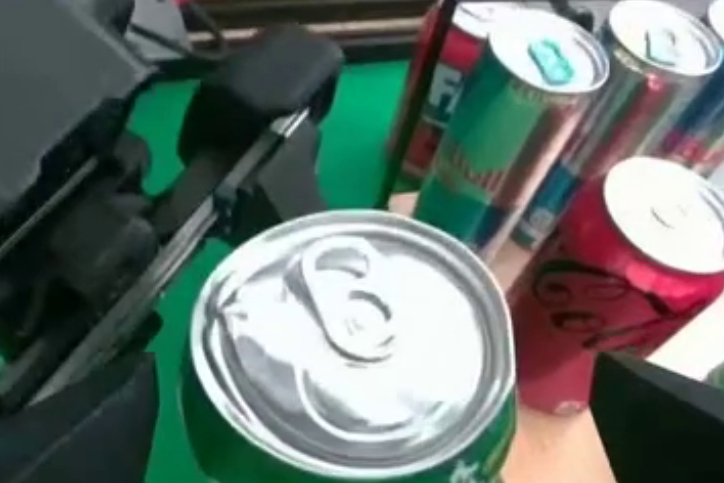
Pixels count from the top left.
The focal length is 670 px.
1. In the camera's image, would moving the green Sprite can located at x=346, y=373 straight to the left head it toward the red can located at x=632, y=260?
no
2. Starting at the green Sprite can located at x=346, y=373 in the picture, which horizontal direction leads away from the red can located at x=632, y=260, right or left?
left
3. Using a heat-style depth colormap where near is light and far is dark, would the green Sprite can located at x=346, y=373 or the red can located at x=632, y=260 be the lighter patch? Answer the red can located at x=632, y=260 or the green Sprite can located at x=346, y=373.
the green Sprite can
